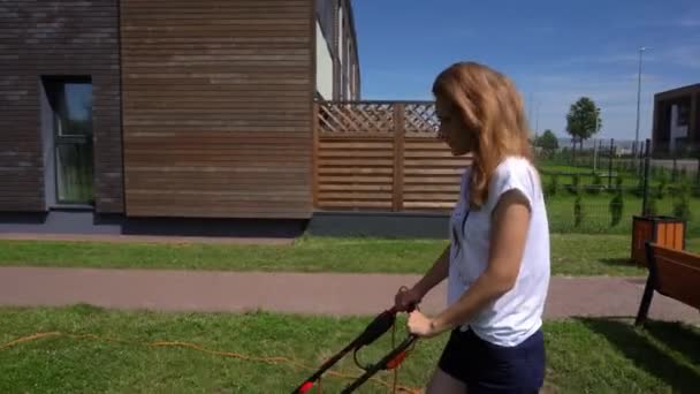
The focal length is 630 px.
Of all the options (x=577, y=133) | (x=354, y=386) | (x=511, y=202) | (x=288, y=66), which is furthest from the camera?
(x=577, y=133)

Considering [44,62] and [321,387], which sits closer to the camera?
[321,387]

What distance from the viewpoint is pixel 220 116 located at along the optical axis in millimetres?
10305

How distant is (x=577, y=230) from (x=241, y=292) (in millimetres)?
7302

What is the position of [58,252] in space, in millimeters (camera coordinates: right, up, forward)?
(-3909, -748, 8469)

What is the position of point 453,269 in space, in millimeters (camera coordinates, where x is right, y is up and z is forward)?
(345, -241, 2115)

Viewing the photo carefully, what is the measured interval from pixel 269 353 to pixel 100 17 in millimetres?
7882

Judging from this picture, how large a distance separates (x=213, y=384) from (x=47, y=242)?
22.0 feet

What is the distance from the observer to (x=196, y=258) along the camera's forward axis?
26.7ft

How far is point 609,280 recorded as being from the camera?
7.10 meters

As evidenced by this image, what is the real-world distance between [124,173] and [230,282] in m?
4.68

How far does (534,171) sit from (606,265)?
6693 mm

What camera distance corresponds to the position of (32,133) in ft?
35.3

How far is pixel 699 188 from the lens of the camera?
1806 cm

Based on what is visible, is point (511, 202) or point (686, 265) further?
point (686, 265)

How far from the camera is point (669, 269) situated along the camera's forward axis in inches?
194

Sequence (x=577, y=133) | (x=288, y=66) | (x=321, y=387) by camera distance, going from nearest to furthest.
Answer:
(x=321, y=387) → (x=288, y=66) → (x=577, y=133)

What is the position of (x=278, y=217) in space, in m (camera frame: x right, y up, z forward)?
(-1.19, -0.33, 10.46)

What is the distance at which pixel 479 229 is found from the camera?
190 cm

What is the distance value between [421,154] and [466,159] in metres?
0.74

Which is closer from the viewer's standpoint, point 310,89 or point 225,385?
point 225,385

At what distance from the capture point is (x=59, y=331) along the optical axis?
502cm

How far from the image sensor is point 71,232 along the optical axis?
35.9ft
